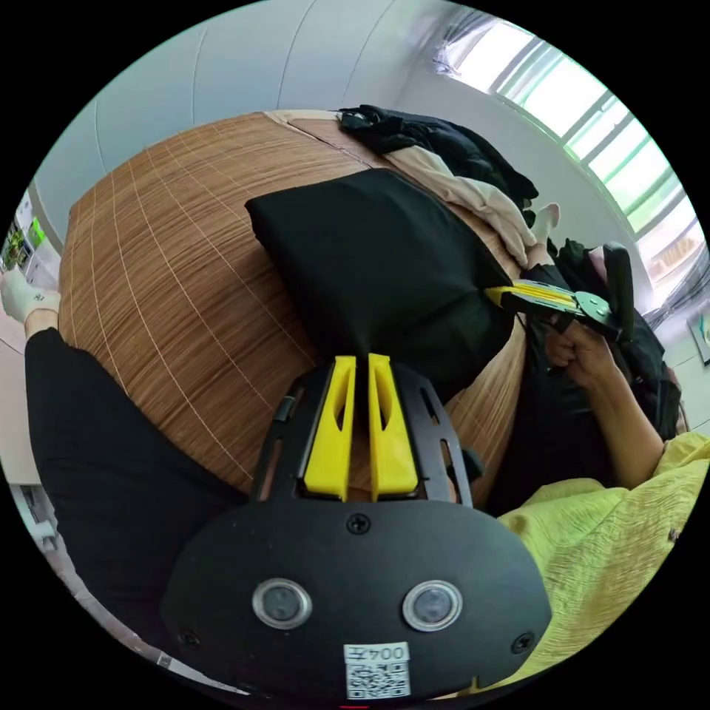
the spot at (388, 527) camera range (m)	0.045
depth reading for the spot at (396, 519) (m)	0.046
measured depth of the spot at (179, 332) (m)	0.194
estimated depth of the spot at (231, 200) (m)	0.264
